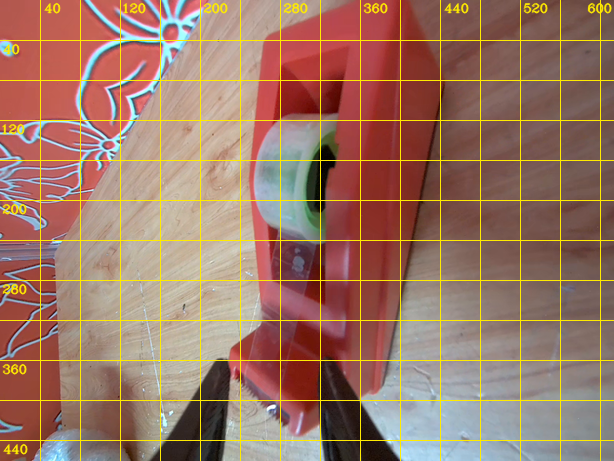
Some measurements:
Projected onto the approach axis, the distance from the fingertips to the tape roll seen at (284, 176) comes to 2.3 cm.
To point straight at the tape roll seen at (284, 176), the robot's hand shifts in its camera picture up.
